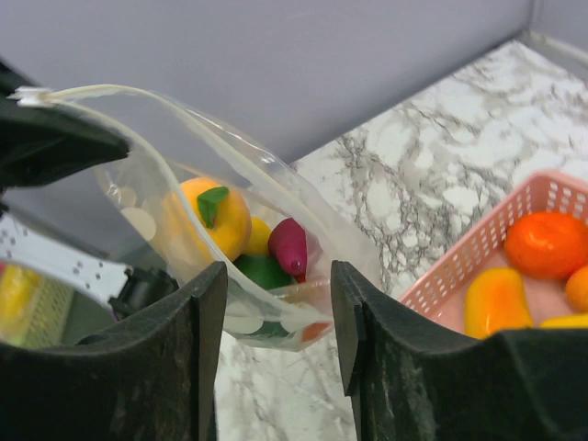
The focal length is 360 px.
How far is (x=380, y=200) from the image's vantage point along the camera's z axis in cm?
59.8

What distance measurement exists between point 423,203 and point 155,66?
1.604 ft

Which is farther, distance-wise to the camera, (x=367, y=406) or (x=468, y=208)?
(x=468, y=208)

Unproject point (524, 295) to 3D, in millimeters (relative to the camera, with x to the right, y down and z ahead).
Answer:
(249, 80, 391)

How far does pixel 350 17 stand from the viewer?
1.988ft

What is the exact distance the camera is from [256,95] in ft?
2.202

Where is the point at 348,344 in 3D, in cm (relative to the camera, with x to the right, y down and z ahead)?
(1.4, 3.3, 9.9)

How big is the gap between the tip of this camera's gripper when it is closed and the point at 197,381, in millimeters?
63

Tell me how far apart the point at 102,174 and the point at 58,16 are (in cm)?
43.4

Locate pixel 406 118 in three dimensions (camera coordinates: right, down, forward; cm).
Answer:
(20.7, -19.5, 67.5)

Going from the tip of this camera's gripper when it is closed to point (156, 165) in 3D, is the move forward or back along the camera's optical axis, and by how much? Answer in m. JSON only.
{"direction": "forward", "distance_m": 0.085}

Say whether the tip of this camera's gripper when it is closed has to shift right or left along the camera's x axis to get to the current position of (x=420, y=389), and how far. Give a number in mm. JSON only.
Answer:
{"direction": "right", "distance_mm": 26}

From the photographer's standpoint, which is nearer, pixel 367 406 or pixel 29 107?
pixel 367 406

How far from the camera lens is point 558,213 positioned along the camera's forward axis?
1.329 ft

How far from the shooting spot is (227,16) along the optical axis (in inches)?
22.32

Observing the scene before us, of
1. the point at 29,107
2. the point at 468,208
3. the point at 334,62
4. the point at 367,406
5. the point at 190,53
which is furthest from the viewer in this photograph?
the point at 334,62

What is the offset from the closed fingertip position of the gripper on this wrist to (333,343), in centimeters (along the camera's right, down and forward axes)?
(5.9, 14.9, 35.1)

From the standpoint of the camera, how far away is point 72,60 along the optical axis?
0.562 metres

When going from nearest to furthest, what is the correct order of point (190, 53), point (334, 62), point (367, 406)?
point (367, 406) < point (190, 53) < point (334, 62)

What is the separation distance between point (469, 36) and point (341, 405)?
0.673 meters

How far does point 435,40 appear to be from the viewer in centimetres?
66.4

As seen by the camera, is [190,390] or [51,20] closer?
[190,390]

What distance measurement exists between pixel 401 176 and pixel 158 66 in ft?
1.460

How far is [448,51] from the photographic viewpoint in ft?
2.247

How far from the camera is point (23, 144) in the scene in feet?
0.732

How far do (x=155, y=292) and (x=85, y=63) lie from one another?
38.0 centimetres

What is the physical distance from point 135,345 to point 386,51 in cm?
71.2
